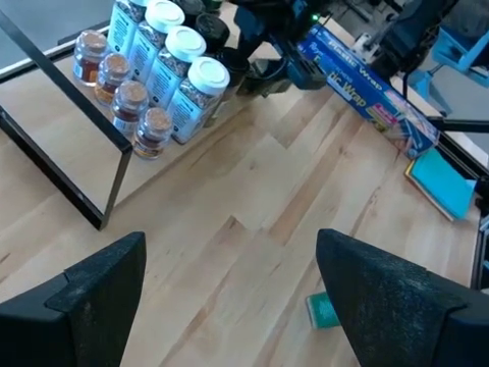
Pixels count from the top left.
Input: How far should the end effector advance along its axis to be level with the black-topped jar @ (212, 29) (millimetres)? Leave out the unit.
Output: 334
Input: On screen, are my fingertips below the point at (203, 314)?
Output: no
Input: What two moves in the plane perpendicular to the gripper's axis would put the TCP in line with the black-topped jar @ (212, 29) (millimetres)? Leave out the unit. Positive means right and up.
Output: 6, 97
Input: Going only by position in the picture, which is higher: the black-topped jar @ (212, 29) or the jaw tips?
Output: the black-topped jar @ (212, 29)
